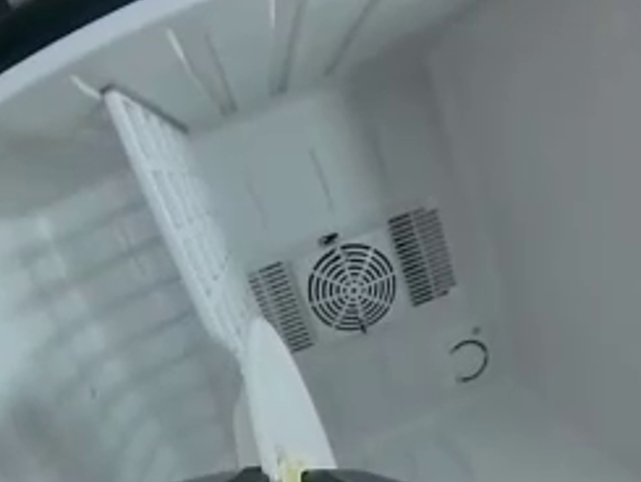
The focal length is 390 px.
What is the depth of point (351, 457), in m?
0.384
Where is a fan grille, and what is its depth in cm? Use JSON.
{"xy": [349, 289], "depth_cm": 34.5}
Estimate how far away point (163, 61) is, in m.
0.145
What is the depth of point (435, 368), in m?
0.375
